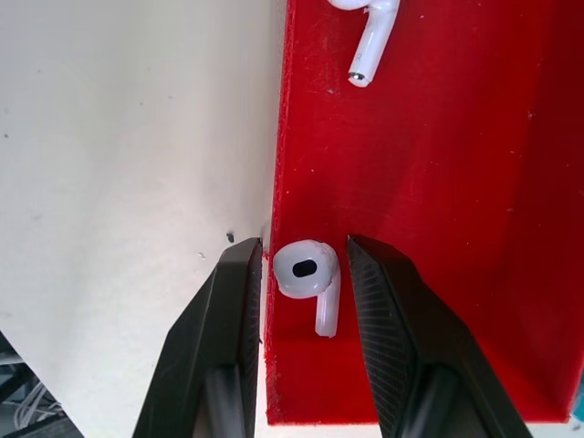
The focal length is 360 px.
Pixel x=262, y=252 is at a depth of 102 mm.
Between pixel x=125, y=168 and the single earbud at x=308, y=271, the distance is 61 mm.
The depth at the single earbud at x=308, y=271 is 94 mm.
Pixel x=323, y=141 and pixel x=387, y=358 differ in depth, and the closer of them is pixel x=387, y=358.
Pixel x=522, y=94 sits 101 mm from the camera.
Pixel x=303, y=99 and pixel x=522, y=94 sit about 63 mm from each other.
